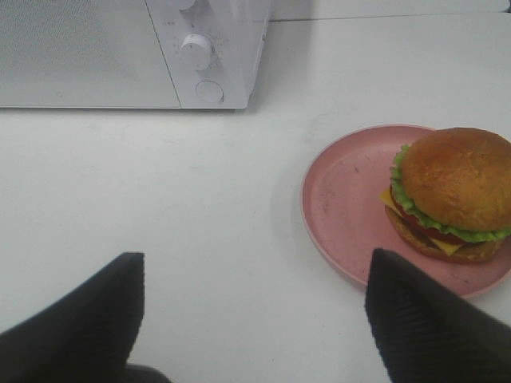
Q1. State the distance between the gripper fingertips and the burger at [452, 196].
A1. approx. 253mm

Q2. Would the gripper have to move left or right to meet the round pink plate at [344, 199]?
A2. right

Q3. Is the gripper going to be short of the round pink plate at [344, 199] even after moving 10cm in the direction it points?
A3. yes

